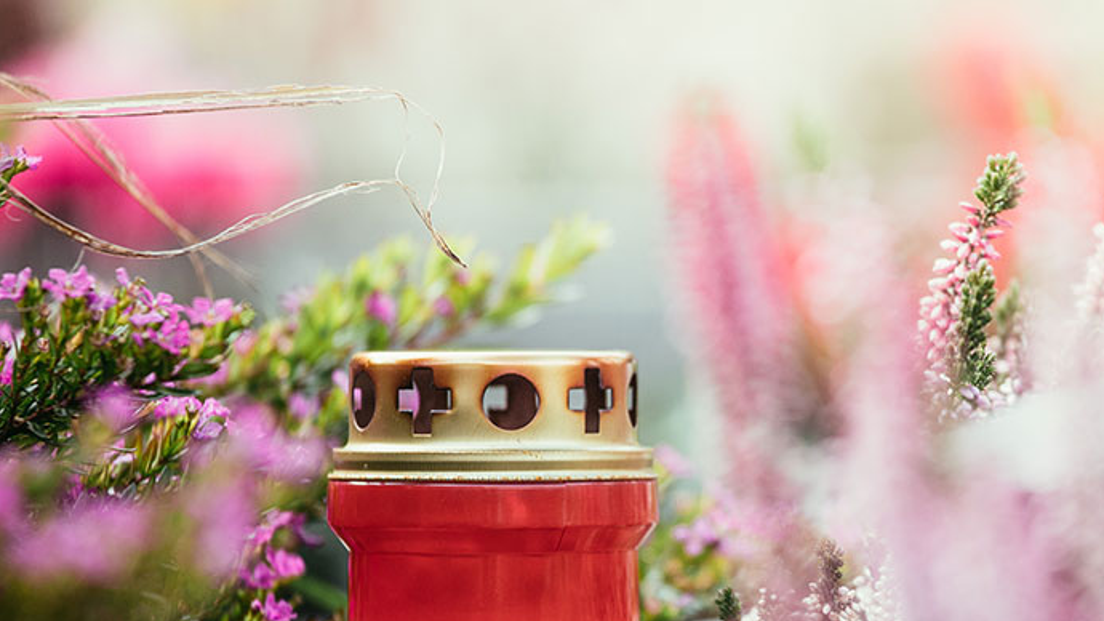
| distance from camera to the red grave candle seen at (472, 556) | 20.8 inches |
